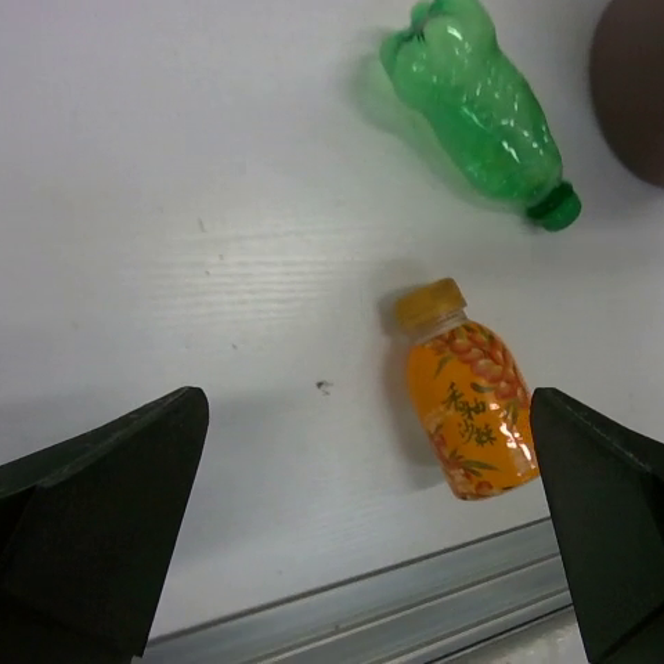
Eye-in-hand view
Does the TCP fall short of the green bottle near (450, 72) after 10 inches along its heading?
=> No.
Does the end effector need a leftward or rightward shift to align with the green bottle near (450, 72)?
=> Compared with the jaws, the green bottle near (450, 72) is off to the right.
